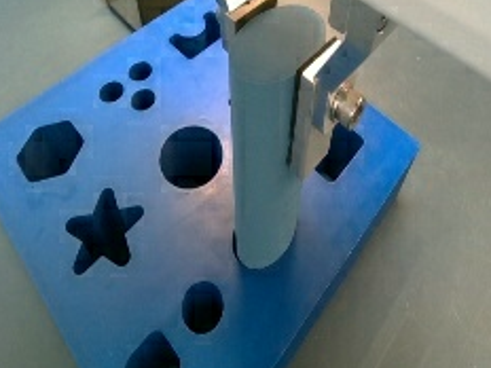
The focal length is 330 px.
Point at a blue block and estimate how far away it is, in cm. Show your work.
Location: (113, 187)
Edge pixels: (11, 115), (309, 324)
Size in the image = sqrt((309 - 11)^2 + (324 - 115)^2) = 364 px
Real size ≈ 23.4 cm
Depth = focal length * real size / size in the image = 330 * 23.4 / 364 = 21.2 cm
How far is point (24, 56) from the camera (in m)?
0.345
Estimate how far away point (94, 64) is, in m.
0.266
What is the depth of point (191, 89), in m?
0.256
